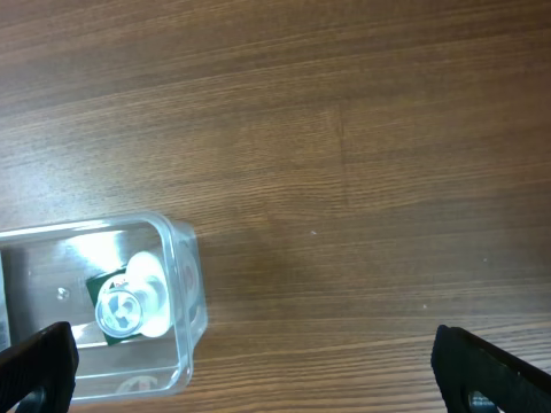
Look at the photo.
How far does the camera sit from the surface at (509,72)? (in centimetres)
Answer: 33.8 cm.
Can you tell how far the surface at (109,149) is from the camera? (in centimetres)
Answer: 36.6 cm.
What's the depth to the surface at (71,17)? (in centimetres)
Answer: 37.0 cm.
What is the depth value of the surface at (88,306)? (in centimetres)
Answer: 36.6 cm.
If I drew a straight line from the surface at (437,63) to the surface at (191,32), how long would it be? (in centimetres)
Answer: 23.5 cm.
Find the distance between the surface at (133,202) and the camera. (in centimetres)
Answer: 36.3 cm.
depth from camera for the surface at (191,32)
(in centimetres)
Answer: 36.0 cm.
